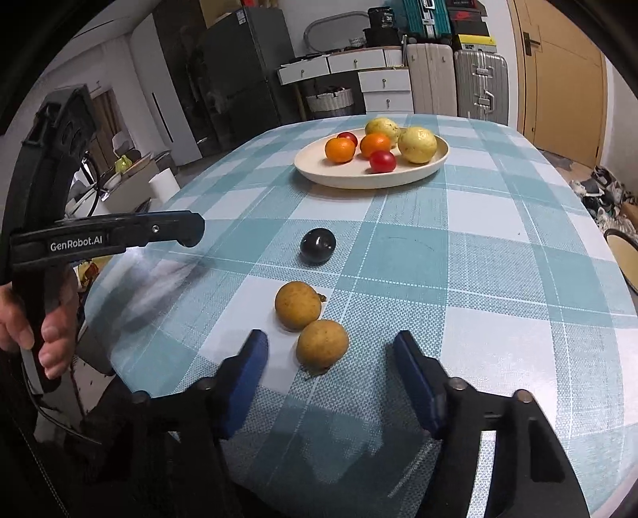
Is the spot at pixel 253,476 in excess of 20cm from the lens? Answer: no
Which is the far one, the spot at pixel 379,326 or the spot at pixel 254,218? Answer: The farther one is the spot at pixel 254,218.
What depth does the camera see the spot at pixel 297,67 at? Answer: About 140.8cm from the camera.
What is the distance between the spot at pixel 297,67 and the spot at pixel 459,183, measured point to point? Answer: ~198.0cm
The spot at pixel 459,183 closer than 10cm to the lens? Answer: no
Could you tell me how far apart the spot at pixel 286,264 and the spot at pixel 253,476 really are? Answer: My estimate is 16.6cm.
